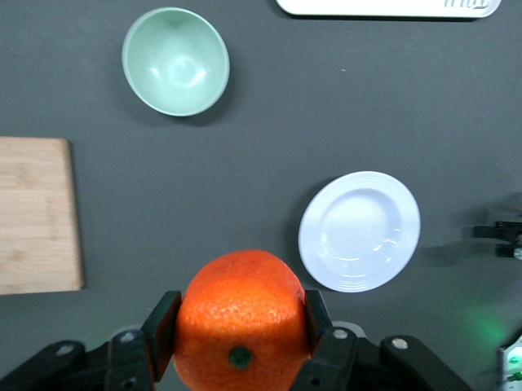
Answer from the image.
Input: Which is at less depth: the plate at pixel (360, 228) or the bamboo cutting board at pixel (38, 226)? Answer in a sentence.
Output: In the comparison between the plate at pixel (360, 228) and the bamboo cutting board at pixel (38, 226), the closer to the camera is the bamboo cutting board.
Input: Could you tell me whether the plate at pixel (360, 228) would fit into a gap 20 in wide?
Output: yes
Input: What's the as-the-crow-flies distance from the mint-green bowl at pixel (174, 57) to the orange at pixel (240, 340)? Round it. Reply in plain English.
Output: Straight-line distance, the mint-green bowl at pixel (174, 57) to the orange at pixel (240, 340): 17 in.
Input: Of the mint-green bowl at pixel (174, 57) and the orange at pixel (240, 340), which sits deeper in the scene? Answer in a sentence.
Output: In terms of distance to the camera, between the mint-green bowl at pixel (174, 57) and the orange at pixel (240, 340) the larger belongs to the mint-green bowl.
